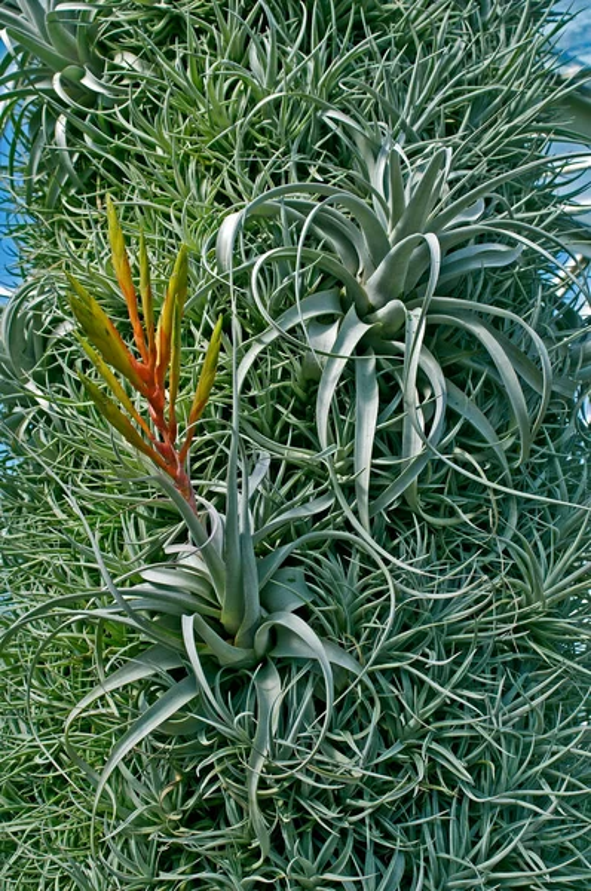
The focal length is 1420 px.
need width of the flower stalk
11.6 centimeters

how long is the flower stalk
26.2 centimeters

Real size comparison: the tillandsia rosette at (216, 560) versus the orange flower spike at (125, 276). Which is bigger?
the tillandsia rosette

